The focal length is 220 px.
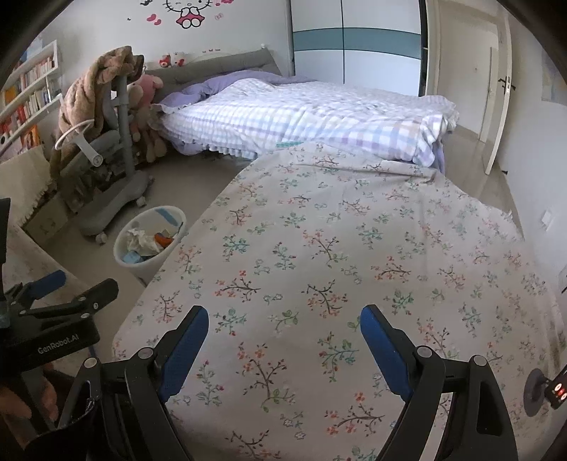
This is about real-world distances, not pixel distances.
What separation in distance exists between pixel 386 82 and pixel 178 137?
205.5 centimetres

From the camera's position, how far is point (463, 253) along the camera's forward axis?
295 mm

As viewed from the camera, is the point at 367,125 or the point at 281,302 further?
the point at 367,125

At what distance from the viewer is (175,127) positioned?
1.026m

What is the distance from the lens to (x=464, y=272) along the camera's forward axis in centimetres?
27.0

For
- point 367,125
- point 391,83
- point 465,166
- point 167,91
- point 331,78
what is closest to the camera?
point 367,125

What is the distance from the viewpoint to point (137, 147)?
4.342 ft

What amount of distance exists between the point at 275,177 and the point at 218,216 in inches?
6.39

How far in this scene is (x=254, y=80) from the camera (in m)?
1.176

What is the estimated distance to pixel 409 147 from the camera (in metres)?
0.370

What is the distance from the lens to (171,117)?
1.035 m

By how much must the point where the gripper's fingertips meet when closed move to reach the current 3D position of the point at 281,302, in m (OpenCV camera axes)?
(-0.006, 0.028, 0.135)

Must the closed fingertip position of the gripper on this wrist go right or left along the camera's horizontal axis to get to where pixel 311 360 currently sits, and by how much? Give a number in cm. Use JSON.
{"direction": "right", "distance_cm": 2.7}

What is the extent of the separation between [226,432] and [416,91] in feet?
8.410

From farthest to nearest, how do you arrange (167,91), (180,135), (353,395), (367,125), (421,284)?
(167,91) → (180,135) → (367,125) → (421,284) → (353,395)

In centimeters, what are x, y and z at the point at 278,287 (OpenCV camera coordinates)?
(-0.8, 4.9, 28.1)

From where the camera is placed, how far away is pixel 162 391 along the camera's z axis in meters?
0.054

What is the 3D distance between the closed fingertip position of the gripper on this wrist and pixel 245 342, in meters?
0.129

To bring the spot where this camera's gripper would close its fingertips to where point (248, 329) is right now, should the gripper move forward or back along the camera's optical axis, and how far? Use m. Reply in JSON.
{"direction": "forward", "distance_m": 0.110}

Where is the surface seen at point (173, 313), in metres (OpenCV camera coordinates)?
(-0.148, 0.085, 0.256)

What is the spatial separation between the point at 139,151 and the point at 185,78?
710 millimetres

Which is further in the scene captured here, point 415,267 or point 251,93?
point 251,93

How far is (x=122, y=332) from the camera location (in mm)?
239

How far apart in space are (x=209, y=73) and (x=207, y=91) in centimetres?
48.1

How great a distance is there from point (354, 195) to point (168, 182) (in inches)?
47.68

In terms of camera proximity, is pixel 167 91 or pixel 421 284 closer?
pixel 421 284

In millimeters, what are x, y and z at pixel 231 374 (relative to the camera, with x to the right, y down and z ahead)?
(-58, 133, 202)
